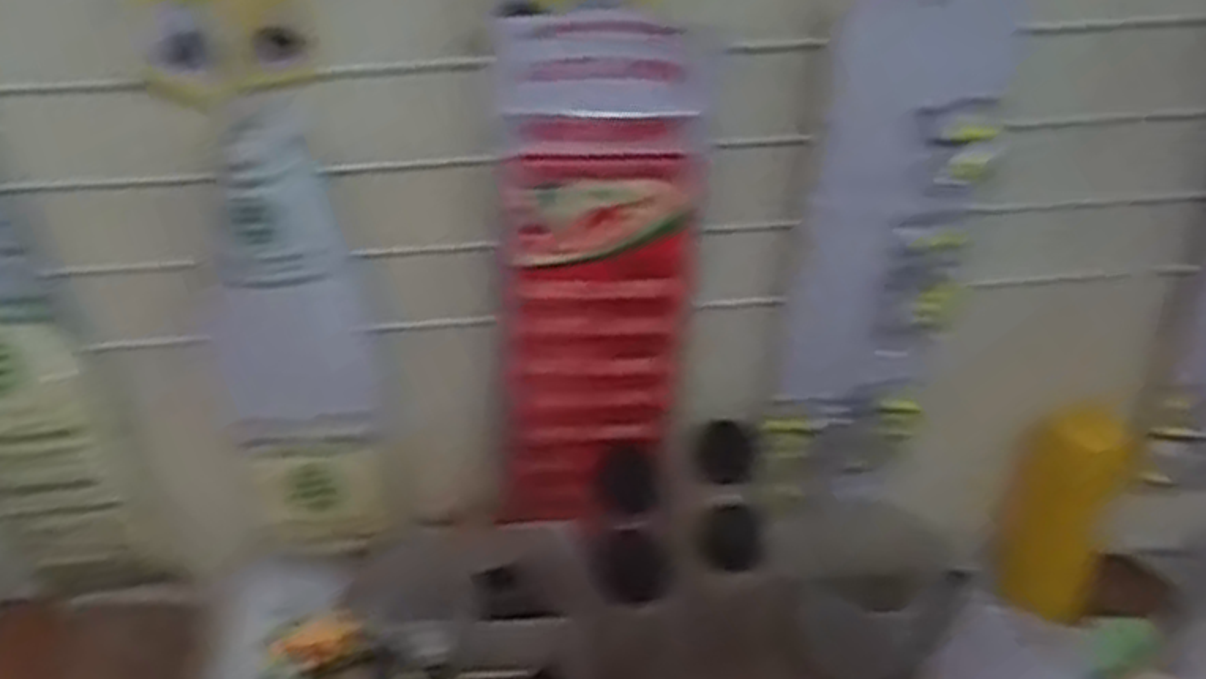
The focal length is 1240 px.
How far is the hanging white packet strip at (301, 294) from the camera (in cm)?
72.7
